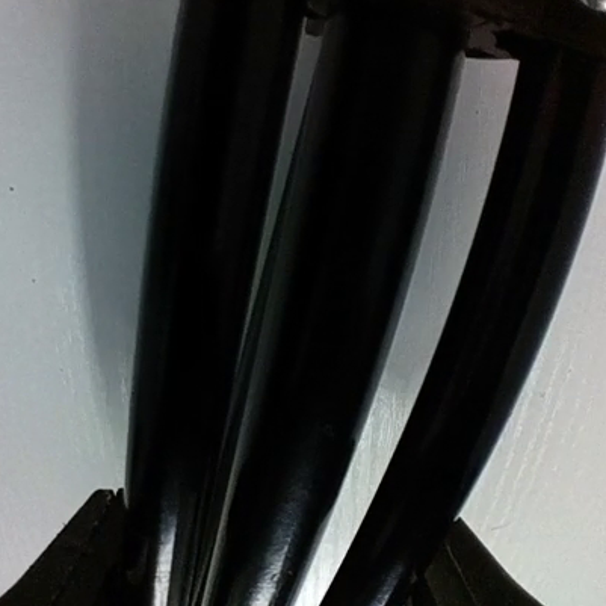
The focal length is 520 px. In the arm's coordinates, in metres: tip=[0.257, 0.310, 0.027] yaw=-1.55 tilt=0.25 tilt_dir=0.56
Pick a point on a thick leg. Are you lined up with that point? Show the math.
Thick leg: at (567, 92)
Going straight down, the gripper lands at: (259, 516)
Offset right in the picture ≈ 0.039 m
Offset up in the picture ≈ 0.078 m
Picture right, in the arm's axes = (cos(yaw), sin(yaw)) = (cos(-1.55), sin(-1.55)) = (0.021, -1.000)
Picture up, in the arm's axes = (-sin(yaw), cos(yaw)) = (1.000, 0.021)
Move = offset right * picture right + offset up * picture up = 0.039 * (0.021, -1.000) + 0.078 * (1.000, 0.021) = (0.079, -0.037) m
Goal = tip + move = (0.257, 0.310) + (0.079, -0.037) = (0.336, 0.273) m
Length of the move = sqrt(0.079^2 + (-0.037)^2) = 0.087 m
Lined up (within 0.02 m)? 0.087 >= 0.02, so no
